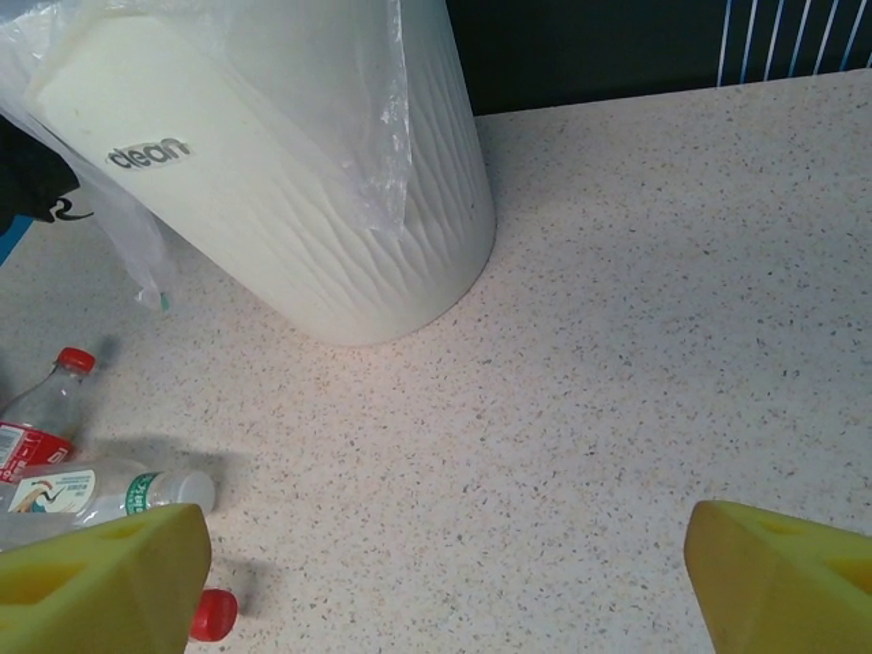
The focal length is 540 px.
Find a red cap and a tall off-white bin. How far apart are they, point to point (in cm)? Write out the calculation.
Red cap: at (74, 357), depth ≈ 50.3 cm
Tall off-white bin: at (297, 135), depth ≈ 25.1 cm
Difference across the image ≈ 30.4 cm
Depth difference = 50.3 − 25.1 = 25.2 cm
Total distance = √(difference across the image² + depth difference²) = √(30.4² + 25.2²) = 39.5 cm
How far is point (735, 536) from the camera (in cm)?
7.9
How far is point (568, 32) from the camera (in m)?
0.47
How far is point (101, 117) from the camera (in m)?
0.24
